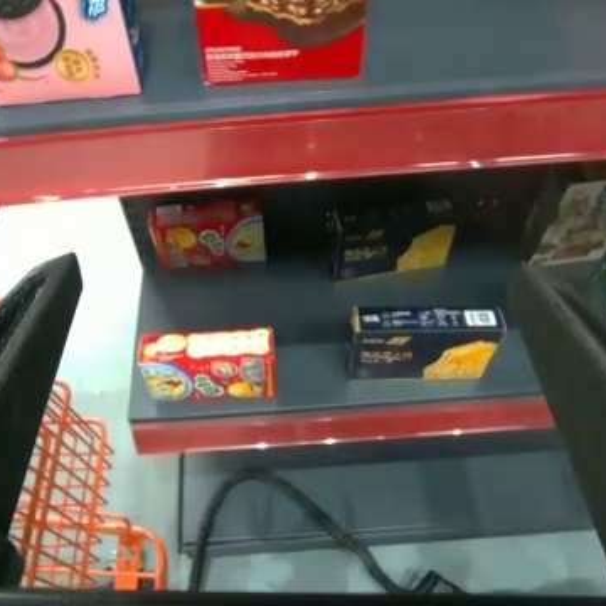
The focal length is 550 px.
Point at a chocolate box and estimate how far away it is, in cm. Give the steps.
Position in the image: (431, 344)
Opposite edges: (352, 342), (497, 344)
Apparent size = sqrt((497 - 352)^2 + (344 - 342)^2) = 145 px
Real size ≈ 16.8 cm
Depth = focal length * real size / apparent size = 550 * 16.8 / 145 = 63.7 cm
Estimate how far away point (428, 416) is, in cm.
71.8
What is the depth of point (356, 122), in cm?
32.6
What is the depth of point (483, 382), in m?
0.706
